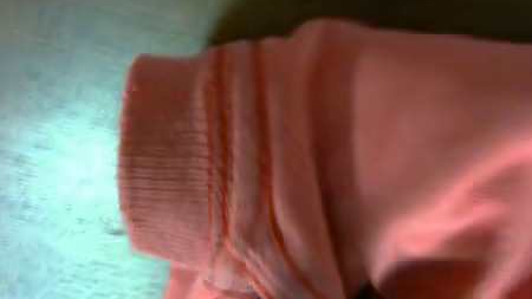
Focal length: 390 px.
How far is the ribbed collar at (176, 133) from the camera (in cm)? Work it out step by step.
True span ~ 4.8 cm
Endpoints: (170, 58), (188, 266)
Span in the image = sqrt((188 - 170)**2 + (266 - 58)**2) = 209 px
Depth = focal length * true span / span in the image = 390 * 4.8 / 209 = 9.0 cm
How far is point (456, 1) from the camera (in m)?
0.079
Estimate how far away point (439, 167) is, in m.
0.085
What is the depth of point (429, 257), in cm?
9.8
